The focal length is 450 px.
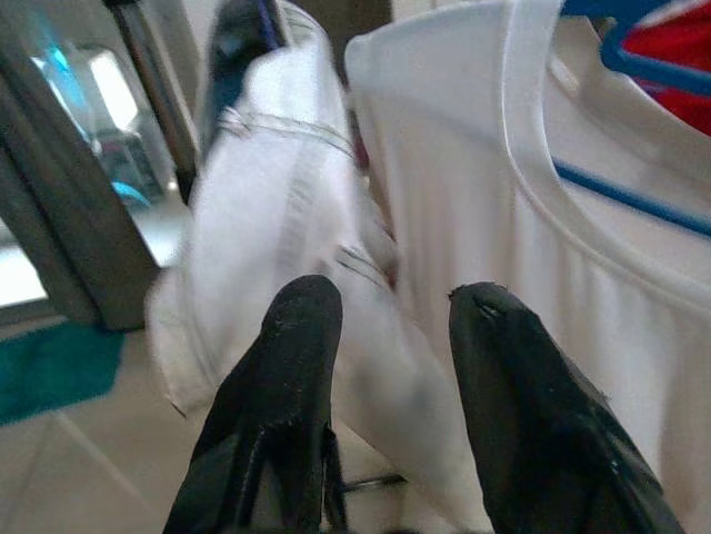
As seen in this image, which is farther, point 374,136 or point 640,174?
point 374,136

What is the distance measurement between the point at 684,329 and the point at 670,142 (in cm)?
8.4

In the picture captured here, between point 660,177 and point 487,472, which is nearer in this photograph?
point 487,472

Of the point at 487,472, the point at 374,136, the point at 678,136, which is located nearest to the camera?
the point at 487,472

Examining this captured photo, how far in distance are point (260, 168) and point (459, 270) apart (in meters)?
0.134

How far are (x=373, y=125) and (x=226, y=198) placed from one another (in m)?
0.112

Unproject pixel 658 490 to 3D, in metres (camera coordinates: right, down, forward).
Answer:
(0.040, 0.030, 0.060)

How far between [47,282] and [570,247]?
1241mm

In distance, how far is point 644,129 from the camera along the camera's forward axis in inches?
8.07

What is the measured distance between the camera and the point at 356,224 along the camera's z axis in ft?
0.811

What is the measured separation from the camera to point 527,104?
7.90 inches

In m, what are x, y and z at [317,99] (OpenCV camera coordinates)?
(-0.026, -0.099, 0.261)

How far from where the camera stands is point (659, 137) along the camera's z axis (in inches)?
7.98

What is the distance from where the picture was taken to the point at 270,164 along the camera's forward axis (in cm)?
23.8

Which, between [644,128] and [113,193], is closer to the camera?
[644,128]

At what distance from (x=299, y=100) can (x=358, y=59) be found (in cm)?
4.9

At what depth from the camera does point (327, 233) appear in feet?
0.765

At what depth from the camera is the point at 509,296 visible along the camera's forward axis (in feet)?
0.285

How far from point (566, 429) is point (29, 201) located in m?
1.197

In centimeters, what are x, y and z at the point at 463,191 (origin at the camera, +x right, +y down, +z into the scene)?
(5.8, -4.4, 25.2)

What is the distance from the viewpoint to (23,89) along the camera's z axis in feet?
2.880

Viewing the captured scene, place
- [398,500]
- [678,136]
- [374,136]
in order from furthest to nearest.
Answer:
[398,500]
[374,136]
[678,136]

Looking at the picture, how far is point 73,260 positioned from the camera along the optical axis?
108.1cm
